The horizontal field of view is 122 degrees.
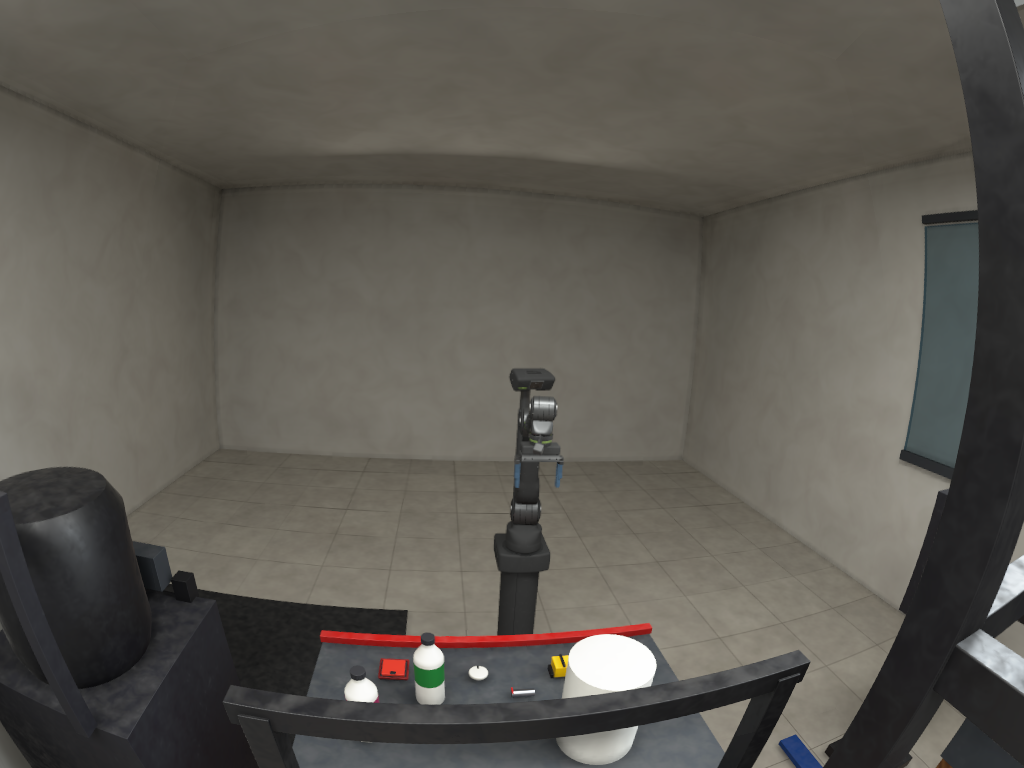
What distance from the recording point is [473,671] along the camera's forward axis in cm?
113.3

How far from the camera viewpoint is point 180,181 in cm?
374.8

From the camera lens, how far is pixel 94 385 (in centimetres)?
277.1

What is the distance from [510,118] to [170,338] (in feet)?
12.568

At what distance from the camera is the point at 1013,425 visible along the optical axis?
0.783 ft

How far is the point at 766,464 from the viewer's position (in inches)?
168.50

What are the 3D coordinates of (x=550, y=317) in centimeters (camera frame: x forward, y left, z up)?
(552.3, -44.7, 77.2)

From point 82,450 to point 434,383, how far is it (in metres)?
3.764

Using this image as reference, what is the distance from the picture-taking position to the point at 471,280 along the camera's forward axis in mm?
5330

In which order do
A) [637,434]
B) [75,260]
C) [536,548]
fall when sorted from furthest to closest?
[637,434], [75,260], [536,548]

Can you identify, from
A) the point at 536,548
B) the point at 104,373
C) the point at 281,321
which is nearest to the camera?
the point at 536,548

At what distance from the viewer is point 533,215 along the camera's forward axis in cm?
529.8

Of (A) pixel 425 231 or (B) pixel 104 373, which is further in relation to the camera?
(A) pixel 425 231

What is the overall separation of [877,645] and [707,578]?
4.536ft

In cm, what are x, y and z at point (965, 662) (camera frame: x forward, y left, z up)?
(24.1, -41.2, -25.3)

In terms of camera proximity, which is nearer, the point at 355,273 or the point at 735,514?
the point at 735,514

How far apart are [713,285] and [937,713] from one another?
16.330ft

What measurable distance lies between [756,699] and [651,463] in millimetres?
5422

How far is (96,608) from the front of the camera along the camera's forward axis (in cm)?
73.1

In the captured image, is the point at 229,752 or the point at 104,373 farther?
the point at 104,373

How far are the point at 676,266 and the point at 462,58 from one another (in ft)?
13.717

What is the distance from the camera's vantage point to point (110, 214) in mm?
2739

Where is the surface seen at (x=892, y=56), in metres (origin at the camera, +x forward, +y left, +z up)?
(1.332, -1.744, 1.501)
